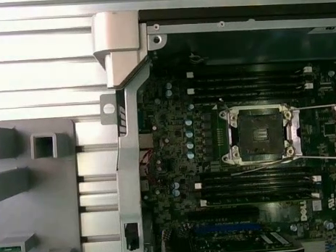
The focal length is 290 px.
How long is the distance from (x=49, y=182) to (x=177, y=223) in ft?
0.566

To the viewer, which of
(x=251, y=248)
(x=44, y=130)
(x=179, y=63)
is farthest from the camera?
(x=44, y=130)

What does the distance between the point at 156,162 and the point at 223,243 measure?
12.0 centimetres

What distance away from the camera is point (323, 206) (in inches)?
14.55

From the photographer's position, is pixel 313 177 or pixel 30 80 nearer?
pixel 313 177

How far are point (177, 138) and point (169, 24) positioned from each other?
173 mm

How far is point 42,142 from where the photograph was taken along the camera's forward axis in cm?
34.5

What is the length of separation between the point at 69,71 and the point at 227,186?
0.834ft

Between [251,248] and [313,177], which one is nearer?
[251,248]

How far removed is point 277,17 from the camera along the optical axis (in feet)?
0.723

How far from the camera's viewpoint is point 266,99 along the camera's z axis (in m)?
0.369

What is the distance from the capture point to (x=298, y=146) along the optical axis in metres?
0.359

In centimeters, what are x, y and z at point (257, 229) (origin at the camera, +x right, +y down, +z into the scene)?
(10.8, 12.5, 34.9)

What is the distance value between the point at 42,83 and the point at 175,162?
203 millimetres

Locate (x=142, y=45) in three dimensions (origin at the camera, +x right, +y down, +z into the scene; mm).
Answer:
(-19, -60, 216)

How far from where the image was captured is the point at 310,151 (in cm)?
37.2

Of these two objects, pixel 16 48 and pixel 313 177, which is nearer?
pixel 313 177

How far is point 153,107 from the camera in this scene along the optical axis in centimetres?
36.3

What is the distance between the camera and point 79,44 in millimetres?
381

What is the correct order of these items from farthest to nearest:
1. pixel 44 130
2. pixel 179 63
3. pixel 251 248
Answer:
pixel 44 130 → pixel 179 63 → pixel 251 248

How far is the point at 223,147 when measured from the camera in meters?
0.365

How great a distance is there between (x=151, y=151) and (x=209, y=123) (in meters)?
0.081

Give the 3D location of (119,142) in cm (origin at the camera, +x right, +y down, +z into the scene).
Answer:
(-3.9, 1.3, 22.5)
